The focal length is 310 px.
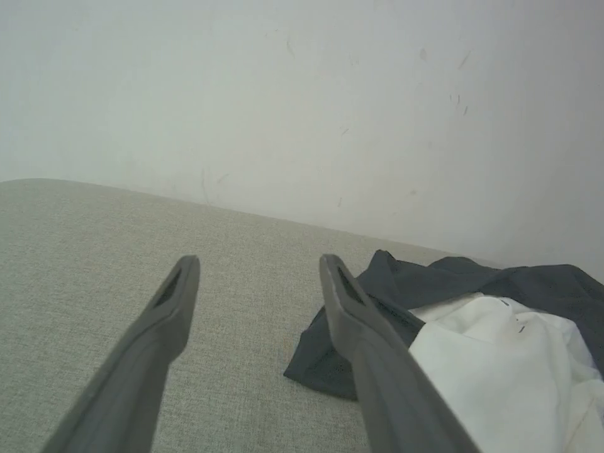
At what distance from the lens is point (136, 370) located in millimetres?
62

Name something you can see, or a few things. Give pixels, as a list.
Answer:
- garment [499, 353]

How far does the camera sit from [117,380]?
2.30 inches

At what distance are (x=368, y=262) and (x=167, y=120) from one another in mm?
407

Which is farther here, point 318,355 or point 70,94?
point 70,94

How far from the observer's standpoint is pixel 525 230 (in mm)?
645

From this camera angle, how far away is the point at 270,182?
577mm

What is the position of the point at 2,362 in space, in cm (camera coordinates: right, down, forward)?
(-19.1, 8.7, 17.4)

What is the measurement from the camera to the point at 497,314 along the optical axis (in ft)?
0.809

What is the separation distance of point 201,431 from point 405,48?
530mm

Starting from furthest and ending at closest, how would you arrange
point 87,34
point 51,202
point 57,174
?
point 57,174 → point 87,34 → point 51,202

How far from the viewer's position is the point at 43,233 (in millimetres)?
290

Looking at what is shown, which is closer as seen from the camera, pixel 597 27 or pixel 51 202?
pixel 51 202

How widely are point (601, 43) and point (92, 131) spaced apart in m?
0.839

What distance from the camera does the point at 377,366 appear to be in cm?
7.0

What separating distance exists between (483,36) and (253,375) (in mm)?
547

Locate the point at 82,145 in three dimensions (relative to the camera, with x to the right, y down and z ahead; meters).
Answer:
(-0.408, -0.150, 0.528)

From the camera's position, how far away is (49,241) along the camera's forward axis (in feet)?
0.921
